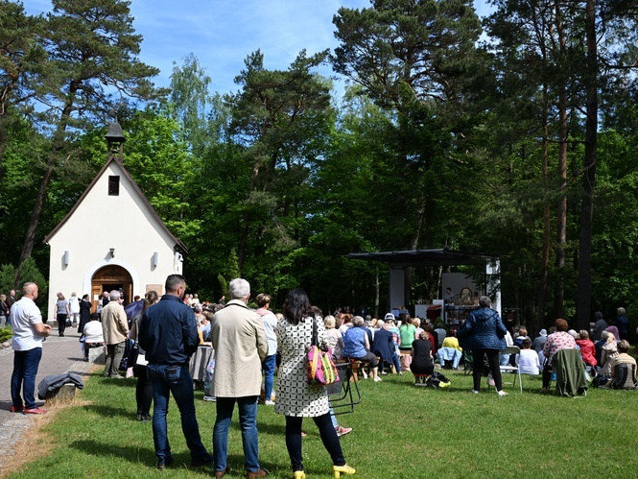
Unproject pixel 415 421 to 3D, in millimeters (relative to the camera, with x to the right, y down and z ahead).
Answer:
(1236, 2325, 9357)

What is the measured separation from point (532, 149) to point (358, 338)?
83.2 ft

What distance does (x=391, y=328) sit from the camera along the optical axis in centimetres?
1688

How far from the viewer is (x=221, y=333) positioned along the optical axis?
21.1 feet

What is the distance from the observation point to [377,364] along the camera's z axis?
1408 cm

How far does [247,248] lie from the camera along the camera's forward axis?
1687 inches

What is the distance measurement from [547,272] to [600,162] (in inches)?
544

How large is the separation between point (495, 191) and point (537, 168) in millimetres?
2960

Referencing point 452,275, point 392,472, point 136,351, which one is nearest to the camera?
point 392,472

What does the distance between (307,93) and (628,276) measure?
62.0 feet

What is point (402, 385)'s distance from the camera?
13.6m

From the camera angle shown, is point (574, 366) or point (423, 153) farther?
point (423, 153)

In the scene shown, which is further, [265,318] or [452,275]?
[452,275]

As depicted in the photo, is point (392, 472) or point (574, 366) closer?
point (392, 472)

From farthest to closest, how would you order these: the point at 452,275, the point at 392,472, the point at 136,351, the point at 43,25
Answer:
the point at 43,25, the point at 452,275, the point at 136,351, the point at 392,472

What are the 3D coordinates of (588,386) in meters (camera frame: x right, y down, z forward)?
(5.02, 2.73, 13.67)

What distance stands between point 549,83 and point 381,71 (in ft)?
49.2

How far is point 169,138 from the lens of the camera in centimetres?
4408

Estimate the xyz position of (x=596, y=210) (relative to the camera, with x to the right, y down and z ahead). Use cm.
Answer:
(779, -81, 2065)

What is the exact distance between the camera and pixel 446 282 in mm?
30478

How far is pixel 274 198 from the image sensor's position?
39.0m

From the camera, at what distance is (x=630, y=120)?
64.5 feet

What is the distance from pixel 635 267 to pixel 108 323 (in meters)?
29.7
